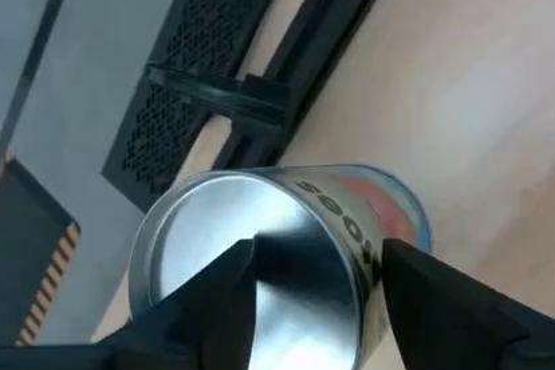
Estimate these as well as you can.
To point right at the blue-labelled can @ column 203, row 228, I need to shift 0.029 m left and 0.008 m up.
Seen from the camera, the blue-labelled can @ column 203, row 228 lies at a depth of 0.108 m.
